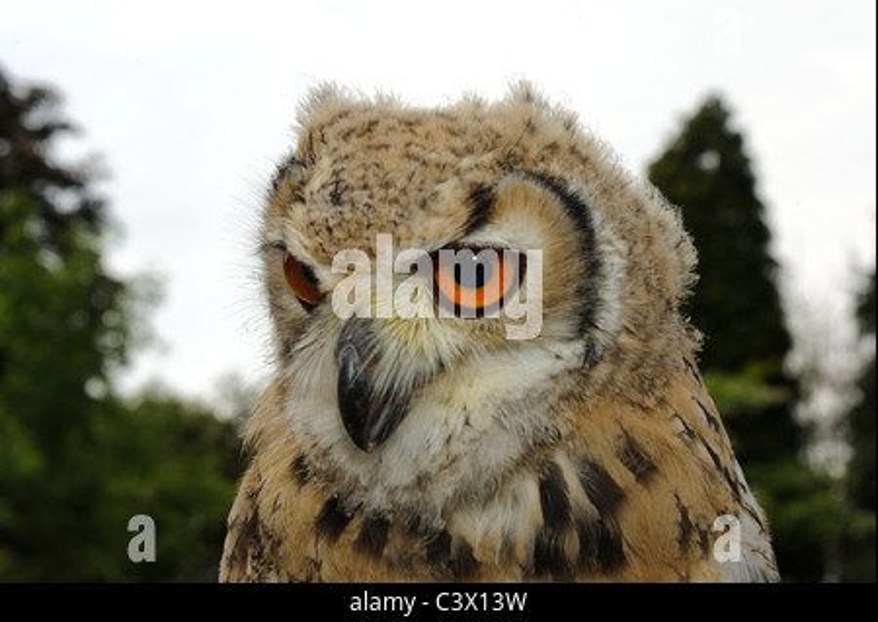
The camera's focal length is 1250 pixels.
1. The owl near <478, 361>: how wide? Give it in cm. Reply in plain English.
It measures about 17.0 cm.
